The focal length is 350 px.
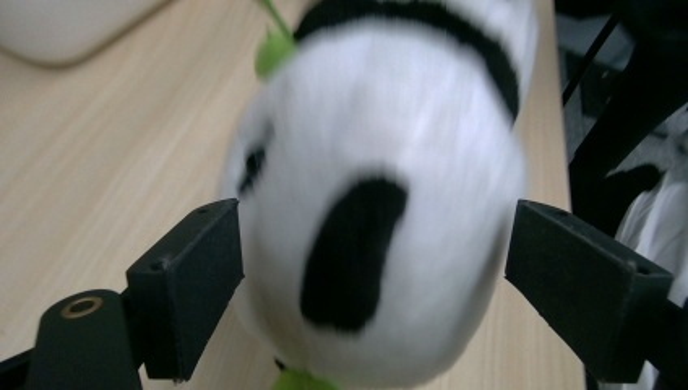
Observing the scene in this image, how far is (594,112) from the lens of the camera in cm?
125.5

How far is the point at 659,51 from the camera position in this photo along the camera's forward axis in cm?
33.1

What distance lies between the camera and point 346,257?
80 mm

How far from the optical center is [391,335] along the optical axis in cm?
7.9

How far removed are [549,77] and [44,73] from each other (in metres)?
0.428

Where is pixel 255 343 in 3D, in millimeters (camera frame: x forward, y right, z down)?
(196, -49, 84)

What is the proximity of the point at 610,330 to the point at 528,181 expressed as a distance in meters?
0.228

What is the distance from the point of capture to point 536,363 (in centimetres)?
20.7

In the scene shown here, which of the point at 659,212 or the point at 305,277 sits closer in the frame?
the point at 305,277

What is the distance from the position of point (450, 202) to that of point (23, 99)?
0.318m

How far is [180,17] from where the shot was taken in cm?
31.3

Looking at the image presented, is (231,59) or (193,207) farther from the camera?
(231,59)

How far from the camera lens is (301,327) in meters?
0.086

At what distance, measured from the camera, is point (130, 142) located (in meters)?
0.248

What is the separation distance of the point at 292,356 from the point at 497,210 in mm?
66

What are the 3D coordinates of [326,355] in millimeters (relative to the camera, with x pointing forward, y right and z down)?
(85, -4, 39)

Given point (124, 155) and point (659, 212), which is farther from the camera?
point (659, 212)

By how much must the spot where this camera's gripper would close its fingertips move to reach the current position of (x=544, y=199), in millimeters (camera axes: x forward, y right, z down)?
(150, 141, -3)

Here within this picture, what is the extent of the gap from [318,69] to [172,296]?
0.248ft

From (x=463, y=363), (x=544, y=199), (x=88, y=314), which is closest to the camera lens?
(x=88, y=314)

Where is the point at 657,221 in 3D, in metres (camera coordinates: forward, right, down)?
(0.320, 0.290, 0.025)

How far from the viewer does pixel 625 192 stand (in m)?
0.379

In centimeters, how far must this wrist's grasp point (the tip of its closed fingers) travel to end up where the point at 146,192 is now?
18.4

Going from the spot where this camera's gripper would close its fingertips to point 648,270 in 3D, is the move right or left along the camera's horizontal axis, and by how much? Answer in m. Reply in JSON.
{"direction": "right", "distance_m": 0.041}

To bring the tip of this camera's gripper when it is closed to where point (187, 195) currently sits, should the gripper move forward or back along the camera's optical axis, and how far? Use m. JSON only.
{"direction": "forward", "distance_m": 0.121}

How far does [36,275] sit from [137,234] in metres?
0.056

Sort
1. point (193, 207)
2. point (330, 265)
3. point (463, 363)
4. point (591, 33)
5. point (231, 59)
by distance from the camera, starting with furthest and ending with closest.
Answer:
point (591, 33) → point (231, 59) → point (193, 207) → point (463, 363) → point (330, 265)
